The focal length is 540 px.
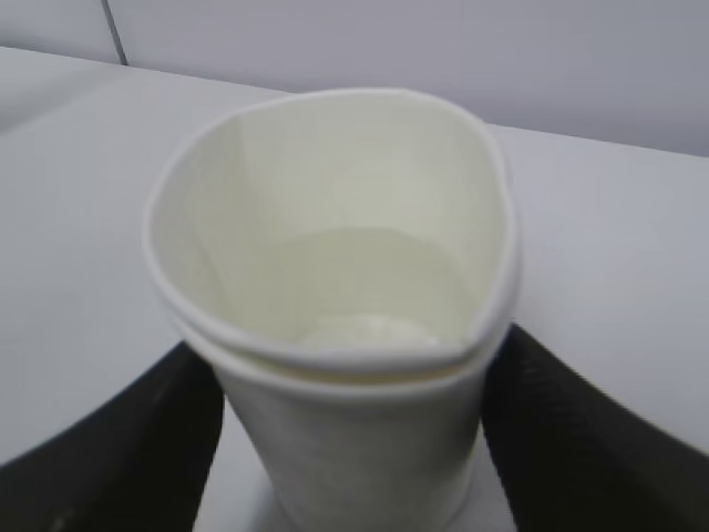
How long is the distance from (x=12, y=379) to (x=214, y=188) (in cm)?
12.5

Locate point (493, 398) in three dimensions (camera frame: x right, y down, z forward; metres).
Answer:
(0.028, 0.031, 0.113)

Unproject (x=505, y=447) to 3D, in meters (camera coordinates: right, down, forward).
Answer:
(0.029, 0.039, 0.106)

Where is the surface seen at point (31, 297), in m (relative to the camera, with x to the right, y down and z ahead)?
(-0.130, 0.021, 0.219)

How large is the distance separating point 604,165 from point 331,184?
17.0 centimetres

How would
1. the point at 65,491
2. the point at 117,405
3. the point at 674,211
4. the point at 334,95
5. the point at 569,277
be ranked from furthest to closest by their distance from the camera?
the point at 674,211 → the point at 569,277 → the point at 334,95 → the point at 117,405 → the point at 65,491

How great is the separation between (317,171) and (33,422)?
0.124 meters

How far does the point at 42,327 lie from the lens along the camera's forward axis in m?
0.205

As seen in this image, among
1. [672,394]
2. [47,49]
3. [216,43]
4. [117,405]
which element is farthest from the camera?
[47,49]

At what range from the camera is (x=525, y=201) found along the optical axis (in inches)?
9.33

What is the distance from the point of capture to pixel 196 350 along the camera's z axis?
0.345ft

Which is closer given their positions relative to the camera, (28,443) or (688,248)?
(28,443)

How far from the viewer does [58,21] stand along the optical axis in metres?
0.432

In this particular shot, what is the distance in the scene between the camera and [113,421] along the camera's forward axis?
8.0 cm

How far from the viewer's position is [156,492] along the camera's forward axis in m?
0.082

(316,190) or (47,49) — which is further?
(47,49)

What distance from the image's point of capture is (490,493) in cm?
14.1

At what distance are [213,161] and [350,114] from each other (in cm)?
3.3

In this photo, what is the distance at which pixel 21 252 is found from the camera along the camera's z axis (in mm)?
244

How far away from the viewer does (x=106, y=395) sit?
177 mm

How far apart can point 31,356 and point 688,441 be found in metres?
0.210

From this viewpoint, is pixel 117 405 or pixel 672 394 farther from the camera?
pixel 672 394

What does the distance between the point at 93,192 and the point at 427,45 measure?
0.625ft
